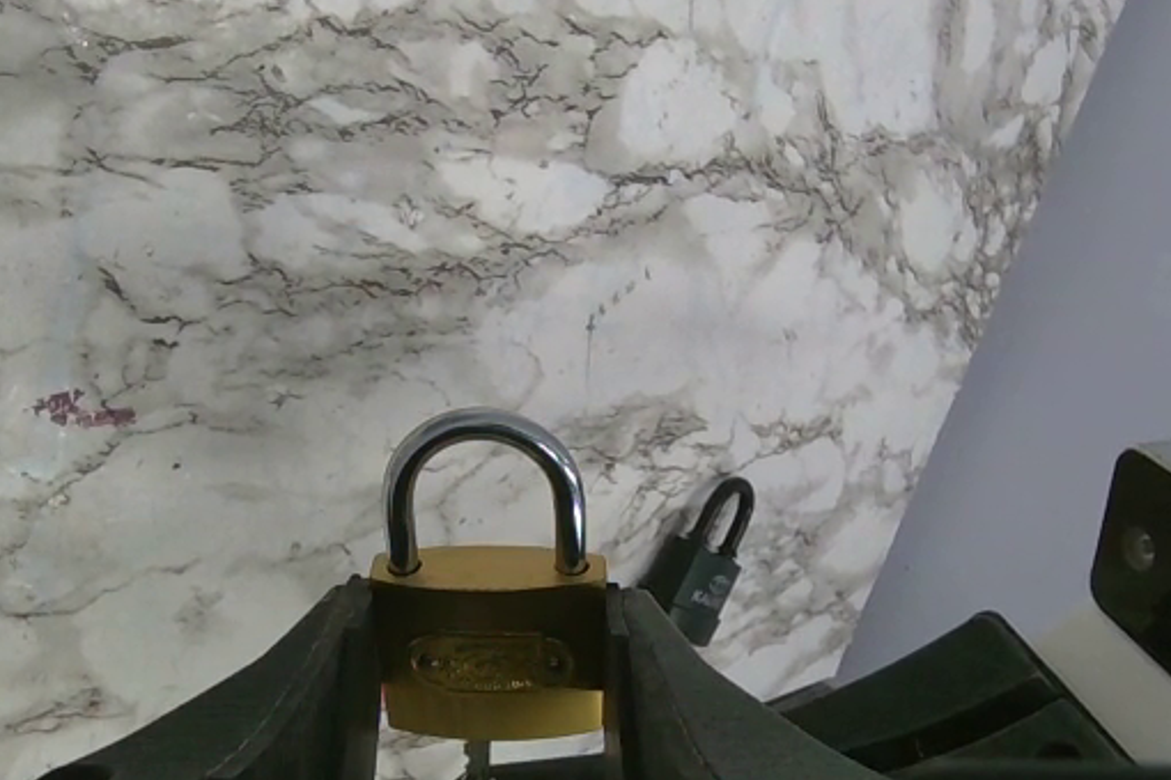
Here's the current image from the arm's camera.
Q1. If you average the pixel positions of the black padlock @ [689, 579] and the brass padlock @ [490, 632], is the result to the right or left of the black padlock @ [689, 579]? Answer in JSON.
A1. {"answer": "left"}

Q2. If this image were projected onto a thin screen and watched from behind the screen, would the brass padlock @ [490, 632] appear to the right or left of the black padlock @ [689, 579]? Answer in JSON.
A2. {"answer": "right"}

